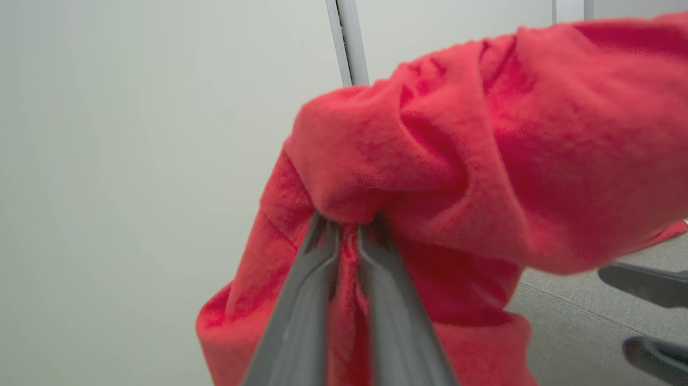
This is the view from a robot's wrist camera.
1. Estimate the camera's range to point (264, 104).
599 millimeters.
2. Measure how far point (21, 133) and point (274, 249) are from each other.
516 millimeters.
3. From the camera's point of view, is point (21, 133) or point (603, 131) farther away?
Point (21, 133).
